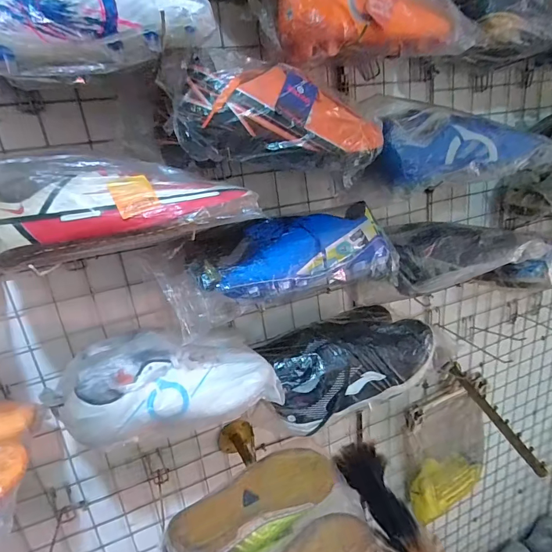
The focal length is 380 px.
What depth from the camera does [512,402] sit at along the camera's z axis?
42.74 inches

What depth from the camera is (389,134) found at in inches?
20.55

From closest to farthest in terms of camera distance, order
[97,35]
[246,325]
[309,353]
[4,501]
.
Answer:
[97,35] → [4,501] → [309,353] → [246,325]

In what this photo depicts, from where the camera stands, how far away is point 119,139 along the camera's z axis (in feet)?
1.655

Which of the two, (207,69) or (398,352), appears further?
(398,352)

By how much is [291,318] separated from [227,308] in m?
0.238

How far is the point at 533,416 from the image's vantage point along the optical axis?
115.2 cm

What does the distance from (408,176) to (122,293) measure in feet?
1.486

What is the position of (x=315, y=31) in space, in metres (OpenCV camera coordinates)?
(0.045, -0.278, 0.427)

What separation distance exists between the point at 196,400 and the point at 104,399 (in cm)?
10.2

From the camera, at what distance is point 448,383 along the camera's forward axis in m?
0.903

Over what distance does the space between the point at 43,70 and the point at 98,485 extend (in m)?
0.630

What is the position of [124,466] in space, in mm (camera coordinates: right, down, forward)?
(-264, 332, 654)

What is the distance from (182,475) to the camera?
0.708m

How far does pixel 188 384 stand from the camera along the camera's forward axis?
45.8 cm

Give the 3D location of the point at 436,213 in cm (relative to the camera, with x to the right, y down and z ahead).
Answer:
(33.2, -12.9, 77.6)

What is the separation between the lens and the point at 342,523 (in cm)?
51.0

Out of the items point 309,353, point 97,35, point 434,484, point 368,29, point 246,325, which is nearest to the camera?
point 97,35

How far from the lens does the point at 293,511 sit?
0.520 meters

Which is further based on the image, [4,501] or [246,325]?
[246,325]

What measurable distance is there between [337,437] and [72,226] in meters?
0.705

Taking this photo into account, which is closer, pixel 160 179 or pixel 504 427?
pixel 160 179

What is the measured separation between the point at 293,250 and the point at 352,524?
1.266 feet
